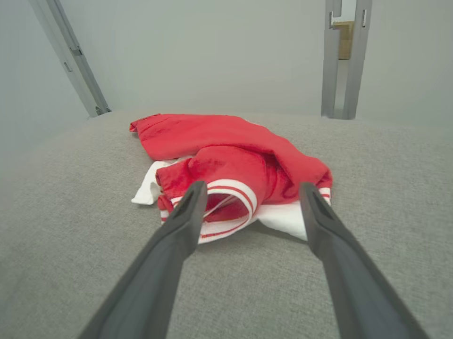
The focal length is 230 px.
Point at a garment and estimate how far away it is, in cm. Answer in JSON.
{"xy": [220, 149], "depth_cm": 22.2}
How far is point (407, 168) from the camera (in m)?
0.251
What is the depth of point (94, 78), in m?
1.007
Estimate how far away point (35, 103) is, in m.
0.799
